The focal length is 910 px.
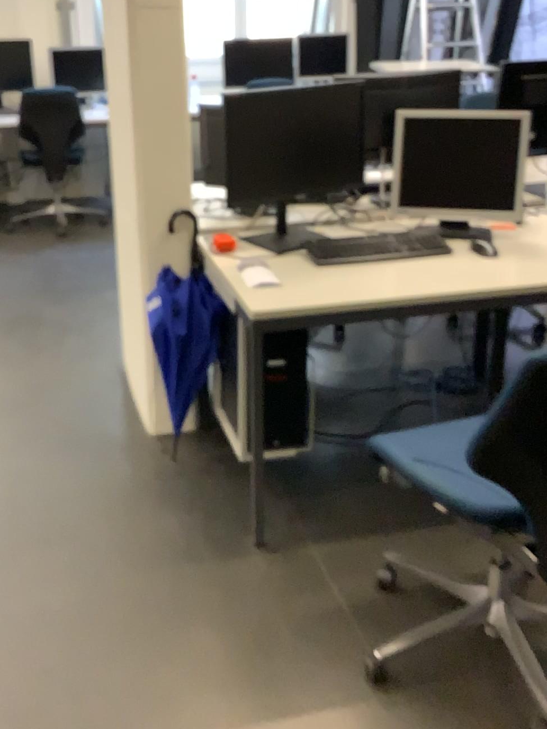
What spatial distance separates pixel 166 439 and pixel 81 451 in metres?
0.31

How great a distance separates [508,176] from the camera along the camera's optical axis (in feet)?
9.89

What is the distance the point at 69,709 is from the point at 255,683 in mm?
426

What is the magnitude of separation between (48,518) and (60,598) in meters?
0.40

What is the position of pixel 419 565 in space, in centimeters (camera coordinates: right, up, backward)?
(39, -54, -254)

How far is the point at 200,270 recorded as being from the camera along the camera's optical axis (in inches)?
117

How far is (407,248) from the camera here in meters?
2.89

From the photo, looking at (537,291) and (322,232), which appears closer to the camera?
(537,291)

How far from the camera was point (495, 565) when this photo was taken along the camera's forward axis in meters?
2.50

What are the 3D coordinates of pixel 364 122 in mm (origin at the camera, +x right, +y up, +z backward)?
(330, 873, -3229)

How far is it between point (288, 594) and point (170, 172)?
4.60 ft

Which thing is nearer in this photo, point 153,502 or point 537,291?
point 537,291

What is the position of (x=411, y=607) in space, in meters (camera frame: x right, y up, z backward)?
(0.36, -0.63, -2.44)

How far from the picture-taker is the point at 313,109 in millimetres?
2912

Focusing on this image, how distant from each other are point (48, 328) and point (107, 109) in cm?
162

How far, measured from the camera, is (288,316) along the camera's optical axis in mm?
2477

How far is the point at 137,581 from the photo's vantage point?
252cm

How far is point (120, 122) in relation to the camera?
2893 mm

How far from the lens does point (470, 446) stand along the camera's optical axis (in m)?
1.97

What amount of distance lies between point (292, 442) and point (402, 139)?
3.57ft
